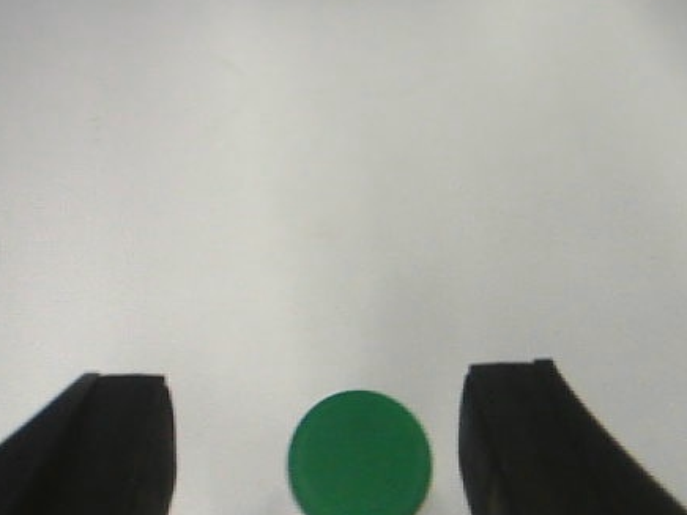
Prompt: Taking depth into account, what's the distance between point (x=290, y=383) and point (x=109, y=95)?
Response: 18.3 centimetres

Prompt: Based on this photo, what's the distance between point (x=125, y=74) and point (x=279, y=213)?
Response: 12.2 centimetres

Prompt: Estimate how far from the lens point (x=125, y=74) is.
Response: 39.4 centimetres

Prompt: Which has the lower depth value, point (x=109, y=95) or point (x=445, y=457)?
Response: point (x=445, y=457)

